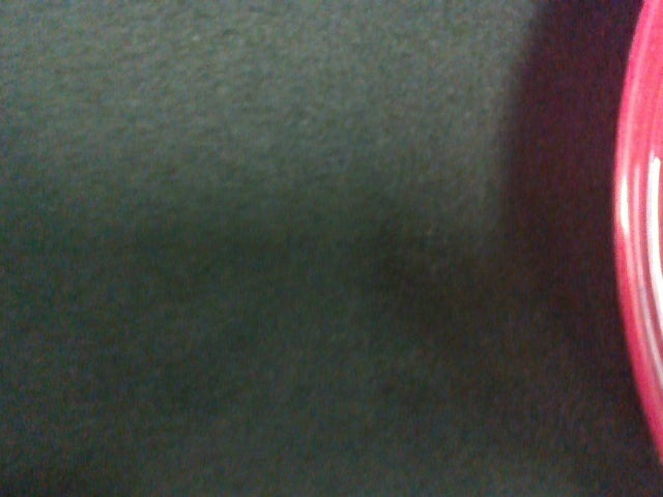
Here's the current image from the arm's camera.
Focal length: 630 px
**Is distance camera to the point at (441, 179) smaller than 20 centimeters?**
Yep.

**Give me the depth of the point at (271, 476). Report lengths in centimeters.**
The point at (271, 476) sits about 11.0 centimeters away.

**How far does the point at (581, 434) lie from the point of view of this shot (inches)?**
It's roughly 4.3 inches from the lens.

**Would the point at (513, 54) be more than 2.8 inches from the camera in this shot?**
Yep.

